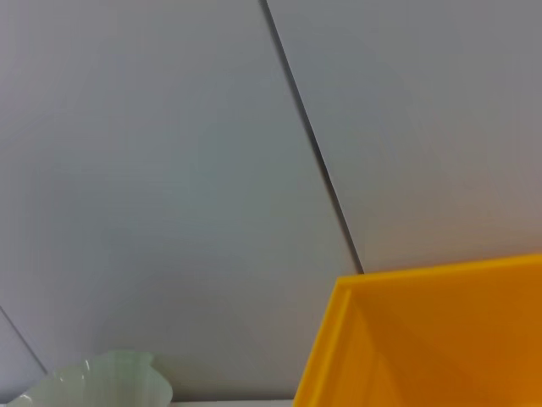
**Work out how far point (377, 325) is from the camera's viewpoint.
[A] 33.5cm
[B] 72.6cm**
A

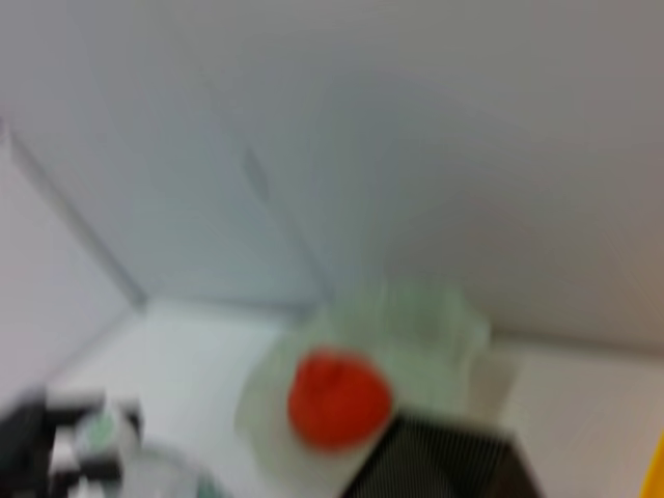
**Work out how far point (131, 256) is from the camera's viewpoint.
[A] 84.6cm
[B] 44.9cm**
A

